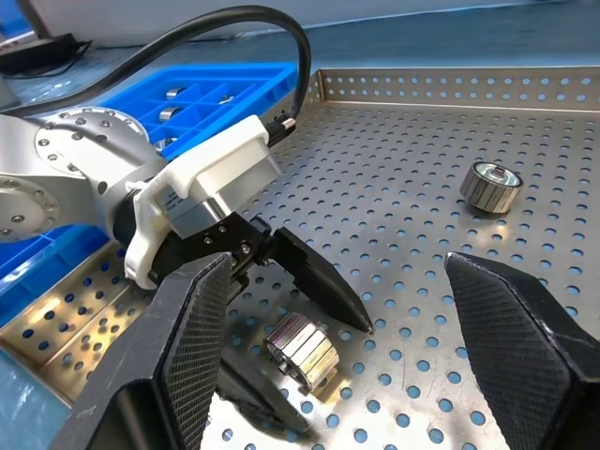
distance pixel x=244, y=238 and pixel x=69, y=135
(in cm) 10.7 cm
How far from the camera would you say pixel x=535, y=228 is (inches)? 9.4 in
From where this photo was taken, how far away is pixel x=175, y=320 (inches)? 2.6 in
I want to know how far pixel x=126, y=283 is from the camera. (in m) 0.272 m
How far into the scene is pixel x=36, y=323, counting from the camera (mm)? 227 mm
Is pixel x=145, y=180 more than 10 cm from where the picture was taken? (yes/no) yes
